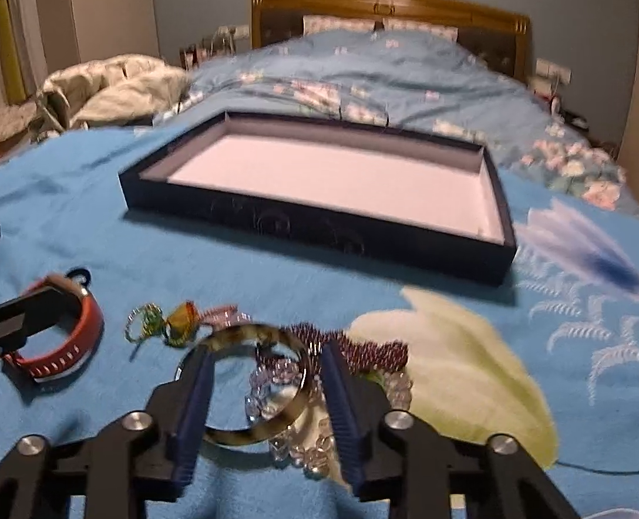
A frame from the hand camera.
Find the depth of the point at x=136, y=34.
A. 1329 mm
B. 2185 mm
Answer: B
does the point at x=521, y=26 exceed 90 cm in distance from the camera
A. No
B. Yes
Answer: B
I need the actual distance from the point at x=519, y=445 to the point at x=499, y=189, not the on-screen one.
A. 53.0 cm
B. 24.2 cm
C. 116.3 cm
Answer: B
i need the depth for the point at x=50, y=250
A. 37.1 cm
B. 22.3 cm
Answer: B
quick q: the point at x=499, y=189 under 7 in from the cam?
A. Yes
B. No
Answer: B
